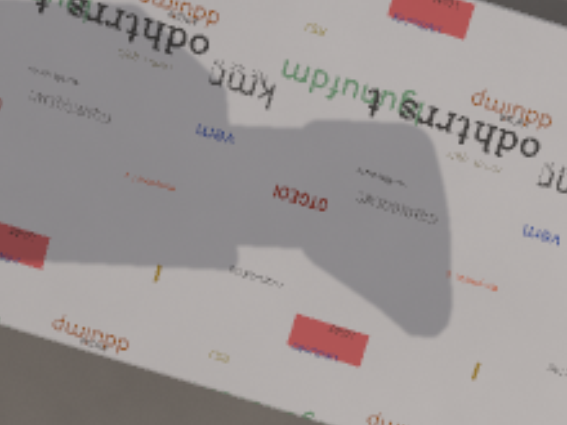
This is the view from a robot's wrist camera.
(1) 20 in: is pixel x=143, y=124 farther than that from the camera? Yes or no?
Solution: no
(2) How far into the scene is the box at x=405, y=209, counting from the camera? Roughly is fine.
Solution: 8 in
(3) the camera and pixel x=192, y=323 less than 4.7 in apart? Yes or no?
Solution: no
(4) What's the z-distance of pixel x=192, y=274 from the camera? Roughly is fine.
Solution: 9 in
(5) From the camera, how far is pixel x=284, y=68? Roughly is fine.
Solution: 8 in
(6) distance camera pixel x=32, y=403
Roughly is fine.
Solution: 10 in
(7) Check whether the distance from the camera to pixel x=529, y=106 is below 4 in. Yes or no?
Solution: no
